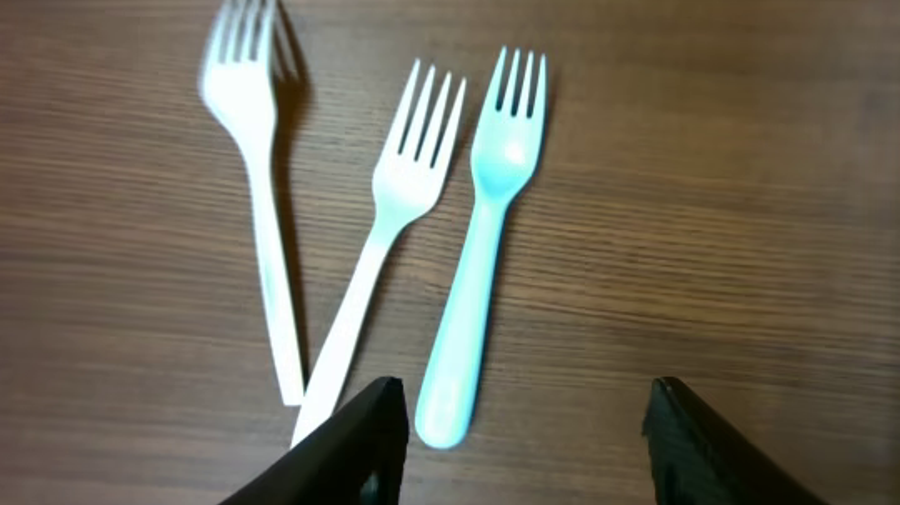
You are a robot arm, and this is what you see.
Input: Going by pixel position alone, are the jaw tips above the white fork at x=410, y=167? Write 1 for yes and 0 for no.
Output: 0
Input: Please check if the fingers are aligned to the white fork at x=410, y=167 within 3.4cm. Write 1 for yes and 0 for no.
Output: 0
